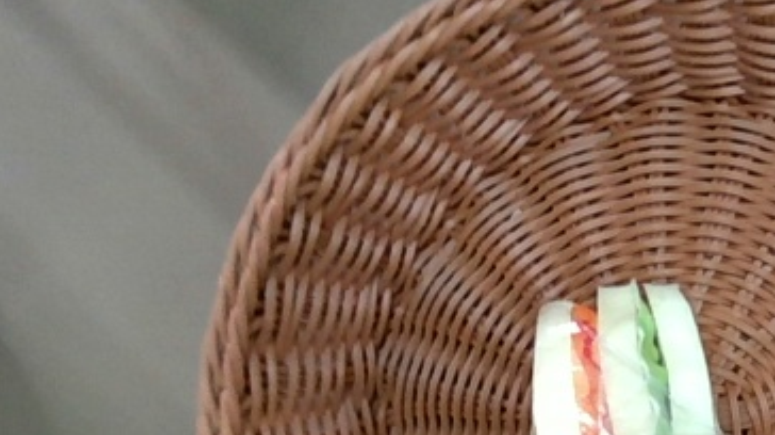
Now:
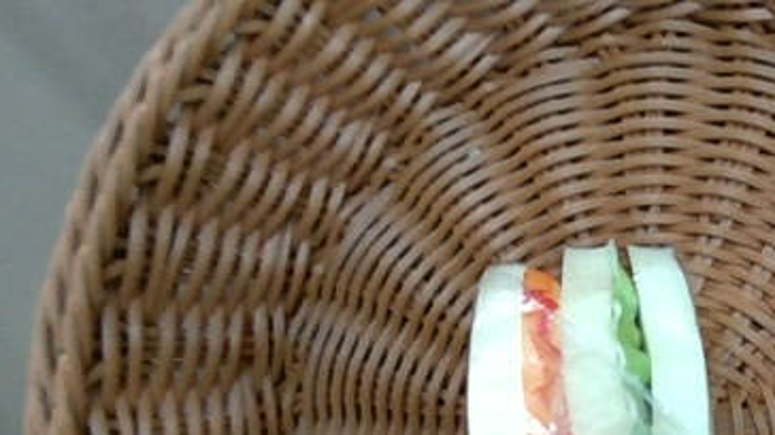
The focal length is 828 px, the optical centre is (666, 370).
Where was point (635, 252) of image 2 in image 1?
[650, 289]
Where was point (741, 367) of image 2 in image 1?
[736, 369]
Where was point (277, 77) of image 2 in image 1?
[366, 168]
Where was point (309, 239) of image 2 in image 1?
[391, 287]
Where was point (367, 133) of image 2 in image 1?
[432, 201]
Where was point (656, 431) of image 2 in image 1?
[675, 422]
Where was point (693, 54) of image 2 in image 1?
[683, 125]
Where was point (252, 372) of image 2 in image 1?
[353, 394]
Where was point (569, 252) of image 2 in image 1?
[601, 291]
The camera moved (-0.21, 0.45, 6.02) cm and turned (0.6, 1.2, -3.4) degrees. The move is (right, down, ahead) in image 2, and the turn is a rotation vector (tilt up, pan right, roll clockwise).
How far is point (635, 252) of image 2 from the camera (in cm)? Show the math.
Match in image 1: (650, 289)
Lens distortion: small
With the camera's turn undone = (650, 289) rotated by (-0.6, -1.2, 3.4) degrees = (637, 296)
Disparity in y = 296 - 252 = 44 px
Pixels from centre = 296 - 370 = -74 px
Depth = (focal length * move down - pixels from centre * move ahead) / disparity = (828 * 0.45 - (-74) * 6.02) / 44 = (372.6 - (-445.48)) / 44 = 818.08 / 44 = 18.6 cm
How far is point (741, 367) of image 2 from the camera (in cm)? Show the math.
Match in image 1: (736, 369)
Lens distortion: small
With the camera's turn undone = (736, 369) rotated by (-0.6, -1.2, 3.4) degrees = (718, 381)
Disparity in x = 718 - 741 = -23 px
Pixels from centre = 718 - 666 = 52 px
Depth = (focal length * move right - pixels from centre * move ahead) / disparity = (828 * (-0.21) - 52 * 6.02) / (-23) = (-173.88 - 313.04) / (-23) = -486.92 / (-23) = 21.2 cm
